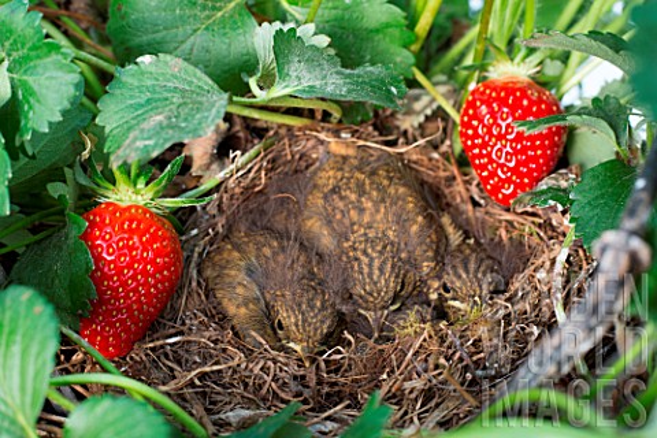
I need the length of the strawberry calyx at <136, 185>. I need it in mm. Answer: 37 millimetres
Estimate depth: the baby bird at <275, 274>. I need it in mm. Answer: 358 millimetres
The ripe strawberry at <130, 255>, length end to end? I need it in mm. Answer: 50 millimetres
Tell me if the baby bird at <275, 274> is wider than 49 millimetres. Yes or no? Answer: no
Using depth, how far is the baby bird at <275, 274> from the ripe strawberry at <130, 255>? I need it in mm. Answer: 48 millimetres
